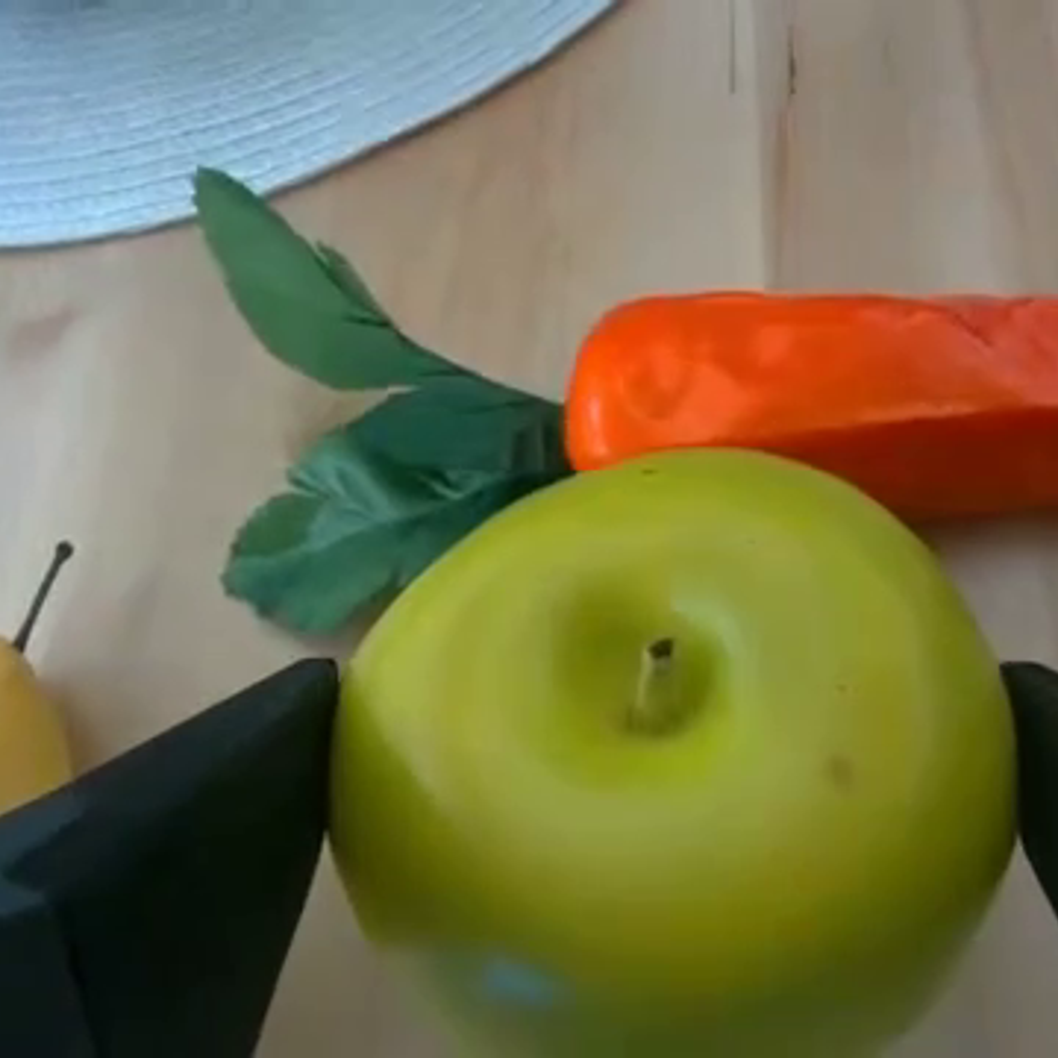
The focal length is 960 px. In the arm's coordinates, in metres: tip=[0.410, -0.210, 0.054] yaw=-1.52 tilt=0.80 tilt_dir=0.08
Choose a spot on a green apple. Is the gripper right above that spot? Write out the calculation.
Green apple: pixel (662, 733)
Spot straight below the gripper: (672, 704)
Error right in the image ≈ -0.002 m
Error up in the image ≈ -0.008 m
Image right, in the arm's axes = (cos(yaw), sin(yaw)) = (cos(-1.52), sin(-1.52)) = (0.051, -0.999)
Image up, in the arm's axes = (-sin(yaw), cos(yaw)) = (0.999, 0.051)
Move = error right * image right + error up * image up = -0.002 * (0.051, -0.999) + (-0.008) * (0.999, 0.051) = (-0.008, 0.002) m
Goal = tip + move = (0.410, -0.210) + (-0.008, 0.002) = (0.402, -0.208) m
Distance to move = sqrt((-0.008)^2 + 0.002^2) = 0.008 m
Lined up (within 0.02 m)? 0.008 < 0.02, so yes
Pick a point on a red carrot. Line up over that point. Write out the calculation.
Red carrot: pixel (988, 398)
Spot straight below the gripper: (672, 704)
Error right in the image ≈ 0.053 m
Error up in the image ≈ 0.053 m
Image right, in the arm's axes = (cos(yaw), sin(yaw)) = (cos(-1.52), sin(-1.52)) = (0.051, -0.999)
Image up, in the arm's axes = (-sin(yaw), cos(yaw)) = (0.999, 0.051)
Move = error right * image right + error up * image up = 0.053 * (0.051, -0.999) + 0.053 * (0.999, 0.051) = (0.056, -0.050) m
Goal = tip + move = (0.410, -0.210) + (0.056, -0.050) = (0.466, -0.260) m
Distance to move = sqrt(0.056^2 + (-0.050)^2) = 0.075 m
Lined up before moving (within 0.02 m)? 0.075 >= 0.02, so no
